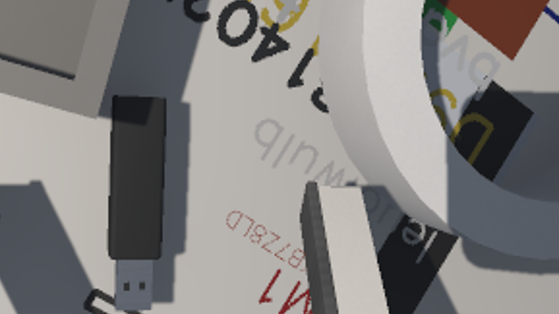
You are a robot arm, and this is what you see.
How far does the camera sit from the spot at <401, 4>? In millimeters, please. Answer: Close to 131 mm.
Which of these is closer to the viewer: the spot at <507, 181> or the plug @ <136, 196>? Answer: The plug @ <136, 196> is closest.
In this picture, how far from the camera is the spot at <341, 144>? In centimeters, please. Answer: The spot at <341, 144> sits about 16 cm away.
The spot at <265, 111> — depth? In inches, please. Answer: The depth is 6 in.
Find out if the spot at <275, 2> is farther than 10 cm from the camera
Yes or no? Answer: yes
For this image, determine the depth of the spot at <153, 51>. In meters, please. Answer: 0.14 m, roughly.
